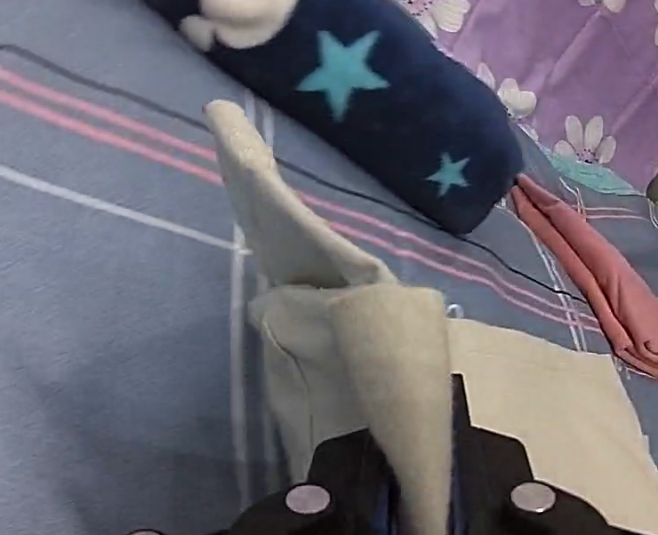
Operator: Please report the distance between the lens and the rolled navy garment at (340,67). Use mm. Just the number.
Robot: 325
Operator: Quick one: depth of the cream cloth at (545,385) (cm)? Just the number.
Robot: 35.0
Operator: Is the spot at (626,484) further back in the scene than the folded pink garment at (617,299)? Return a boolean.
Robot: false
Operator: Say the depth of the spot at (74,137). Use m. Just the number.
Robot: 0.229
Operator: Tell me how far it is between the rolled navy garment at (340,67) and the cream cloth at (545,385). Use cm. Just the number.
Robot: 25.2
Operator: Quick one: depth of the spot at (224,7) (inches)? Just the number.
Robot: 12.5
